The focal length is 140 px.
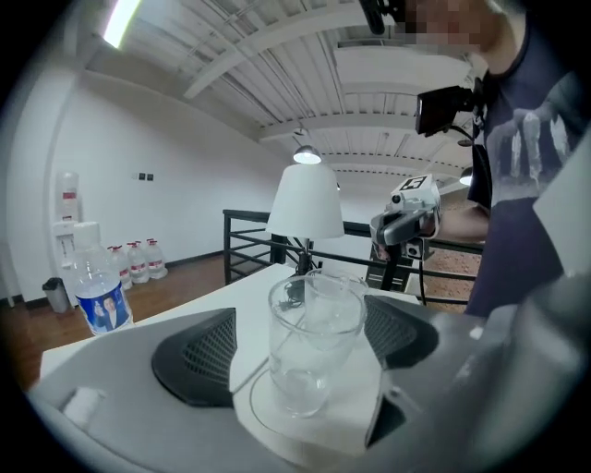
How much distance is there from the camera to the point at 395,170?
3.927 m

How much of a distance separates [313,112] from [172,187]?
271.3 centimetres

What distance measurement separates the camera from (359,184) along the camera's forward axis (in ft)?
15.379

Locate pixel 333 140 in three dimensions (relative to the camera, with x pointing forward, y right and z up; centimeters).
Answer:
(305.6, 87.7, 233.3)

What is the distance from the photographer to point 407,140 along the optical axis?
231.3cm

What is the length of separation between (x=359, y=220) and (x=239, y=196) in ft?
12.933

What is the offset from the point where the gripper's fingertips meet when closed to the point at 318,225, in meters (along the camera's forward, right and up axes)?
(0.184, 0.033, 0.071)

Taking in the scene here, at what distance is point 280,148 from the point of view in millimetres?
3547

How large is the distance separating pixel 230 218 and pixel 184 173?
1.397 m

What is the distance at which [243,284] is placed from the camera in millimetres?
429

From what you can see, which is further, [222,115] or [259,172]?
[259,172]

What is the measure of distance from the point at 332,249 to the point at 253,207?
2.692 m

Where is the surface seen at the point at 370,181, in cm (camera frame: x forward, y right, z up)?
(454.5, 259.9, 190.4)

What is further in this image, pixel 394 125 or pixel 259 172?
pixel 259 172

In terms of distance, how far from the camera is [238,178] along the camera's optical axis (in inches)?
103.20

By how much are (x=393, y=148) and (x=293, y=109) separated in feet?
8.546

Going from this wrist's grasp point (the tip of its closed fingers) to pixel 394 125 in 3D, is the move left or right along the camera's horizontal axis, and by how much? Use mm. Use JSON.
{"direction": "right", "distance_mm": 1626}

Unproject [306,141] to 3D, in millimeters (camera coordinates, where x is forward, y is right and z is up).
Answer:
(3289, 196, 2439)

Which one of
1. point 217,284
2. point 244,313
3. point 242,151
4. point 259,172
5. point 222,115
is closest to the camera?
point 244,313

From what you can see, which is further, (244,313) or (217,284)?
(217,284)

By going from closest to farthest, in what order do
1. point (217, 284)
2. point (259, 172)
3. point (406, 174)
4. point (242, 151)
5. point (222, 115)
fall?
point (217, 284), point (222, 115), point (242, 151), point (259, 172), point (406, 174)

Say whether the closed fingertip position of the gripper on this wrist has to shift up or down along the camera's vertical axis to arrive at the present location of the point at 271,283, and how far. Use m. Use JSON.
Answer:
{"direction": "down", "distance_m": 0.116}

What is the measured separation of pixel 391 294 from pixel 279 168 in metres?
3.957

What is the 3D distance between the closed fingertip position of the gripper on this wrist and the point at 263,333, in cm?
22.2

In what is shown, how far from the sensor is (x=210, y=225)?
225.3 cm

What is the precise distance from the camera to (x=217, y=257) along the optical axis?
2444 mm

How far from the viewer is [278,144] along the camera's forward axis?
3.465 meters
